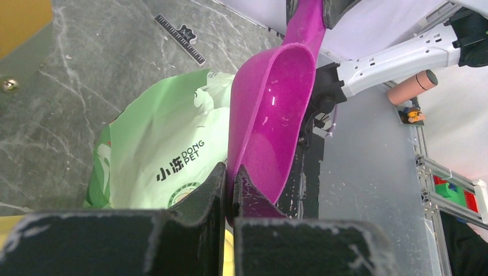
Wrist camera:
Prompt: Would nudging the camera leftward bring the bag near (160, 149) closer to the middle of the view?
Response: Yes.

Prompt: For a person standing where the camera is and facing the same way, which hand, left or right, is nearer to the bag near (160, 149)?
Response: Left.

